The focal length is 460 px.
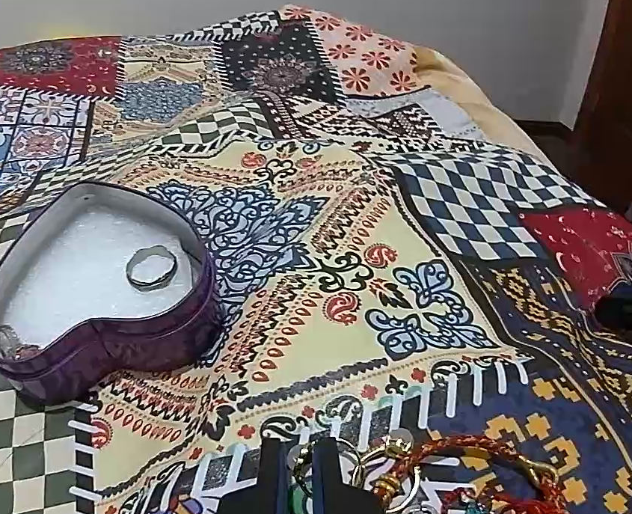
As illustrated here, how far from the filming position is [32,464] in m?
0.137

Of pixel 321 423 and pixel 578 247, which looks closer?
pixel 321 423

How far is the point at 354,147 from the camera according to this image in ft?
1.209

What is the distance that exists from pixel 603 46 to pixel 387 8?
3.414ft

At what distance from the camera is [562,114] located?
1982 millimetres

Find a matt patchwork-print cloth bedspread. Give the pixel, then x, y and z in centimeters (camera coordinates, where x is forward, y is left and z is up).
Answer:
(361,274), at (18.5, -1.8, -0.7)

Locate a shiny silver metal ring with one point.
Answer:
(152, 268)

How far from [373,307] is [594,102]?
213.1 cm

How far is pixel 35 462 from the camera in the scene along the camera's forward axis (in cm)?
13.9

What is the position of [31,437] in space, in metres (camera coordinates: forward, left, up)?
(0.146, 0.113, -0.067)

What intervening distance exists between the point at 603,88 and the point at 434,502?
2.162m

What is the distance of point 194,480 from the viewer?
0.371 feet

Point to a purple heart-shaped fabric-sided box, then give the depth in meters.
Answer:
(107, 342), 0.156 meters

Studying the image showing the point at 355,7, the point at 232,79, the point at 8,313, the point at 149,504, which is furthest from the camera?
the point at 355,7

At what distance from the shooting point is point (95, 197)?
0.208 meters

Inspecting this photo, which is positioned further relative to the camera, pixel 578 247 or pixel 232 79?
pixel 232 79

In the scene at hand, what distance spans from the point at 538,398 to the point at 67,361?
16.9cm

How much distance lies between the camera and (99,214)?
208 mm

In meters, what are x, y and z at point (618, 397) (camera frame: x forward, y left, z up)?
(0.147, -0.121, -0.050)

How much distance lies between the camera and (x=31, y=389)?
151mm
